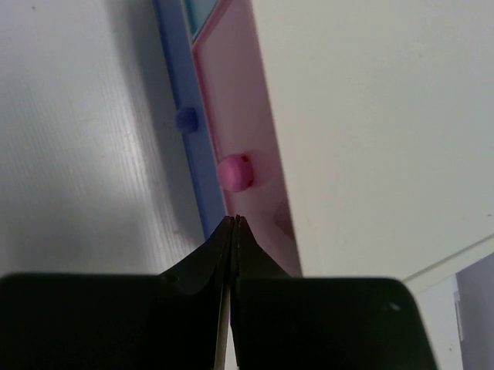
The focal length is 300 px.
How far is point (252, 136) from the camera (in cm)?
13.2
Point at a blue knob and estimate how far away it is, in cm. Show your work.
Location: (186, 117)
Edges: (186, 107), (186, 133)
Apparent size = 133 - 107 = 26 px
True size ≈ 1.8 cm
Distance = focal length × true size / apparent size = 300 × 1.8 / 26 = 20.8 cm
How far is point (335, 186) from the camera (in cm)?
12.6
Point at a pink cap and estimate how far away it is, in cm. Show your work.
Location: (235, 171)
Edges: (235, 154), (235, 191)
Apparent size = 191 - 154 = 37 px
True size ≈ 1.7 cm
Distance = focal length × true size / apparent size = 300 × 1.7 / 37 = 13.8 cm
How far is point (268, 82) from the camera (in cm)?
11.1
